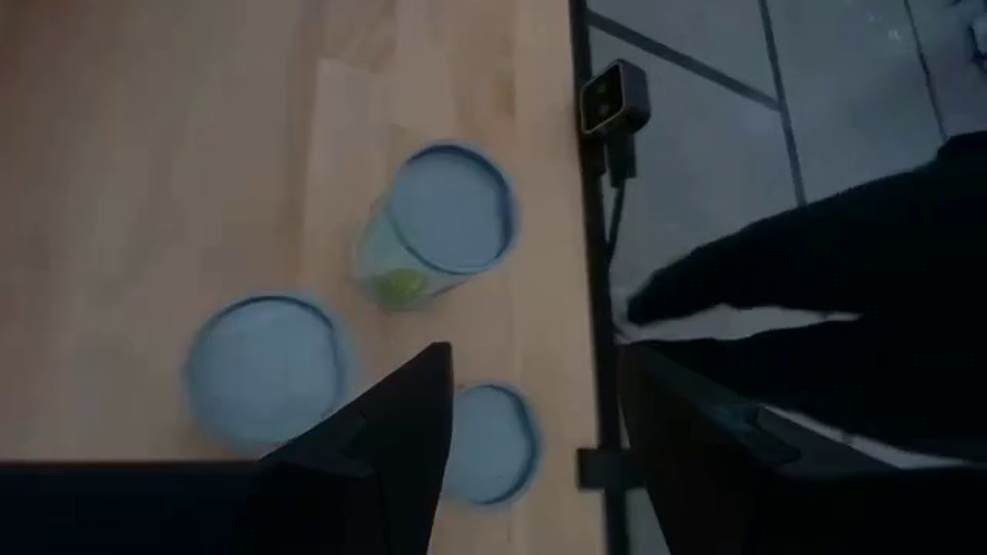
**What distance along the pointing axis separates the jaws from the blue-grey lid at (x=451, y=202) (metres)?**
About 0.136 metres along the axis.

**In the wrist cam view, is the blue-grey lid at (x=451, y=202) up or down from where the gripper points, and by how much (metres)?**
Shift 0.011 metres up to line up.

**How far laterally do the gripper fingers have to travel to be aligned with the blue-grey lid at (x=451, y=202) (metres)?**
About 0.032 metres left.

